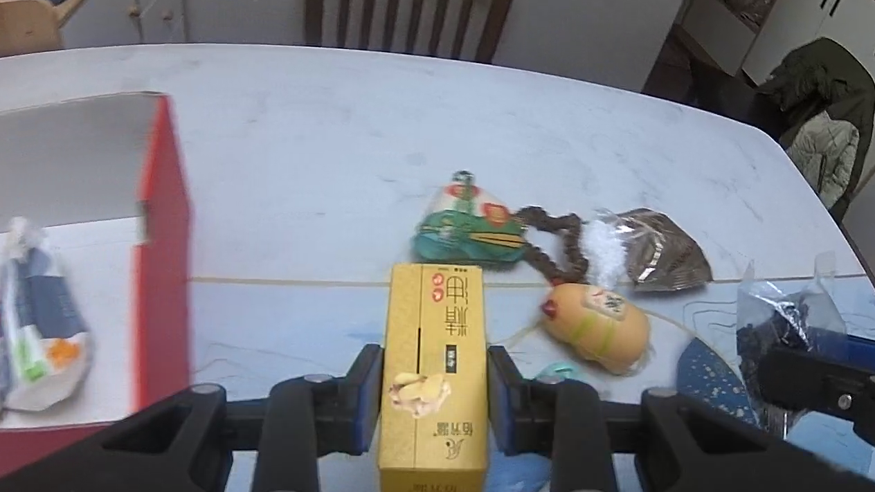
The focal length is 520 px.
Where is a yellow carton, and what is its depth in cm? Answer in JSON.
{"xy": [434, 372], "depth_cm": 14.5}
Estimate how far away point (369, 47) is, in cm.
110.9
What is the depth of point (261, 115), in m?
0.442
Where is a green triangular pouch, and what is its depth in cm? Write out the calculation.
Position in the image: (468, 229)
Opposite edges: (425, 215), (522, 223)
Apparent size = √((522 - 425)² + (223 - 215)²) = 97 px
Real size ≈ 7.1 cm
Depth = focal length · real size / apparent size = 520 · 7.1 / 97 = 38.1 cm
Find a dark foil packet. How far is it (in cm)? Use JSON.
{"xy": [663, 254], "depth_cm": 37.0}
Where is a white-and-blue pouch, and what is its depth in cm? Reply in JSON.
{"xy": [36, 317], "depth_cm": 22.3}
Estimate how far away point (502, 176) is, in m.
0.449
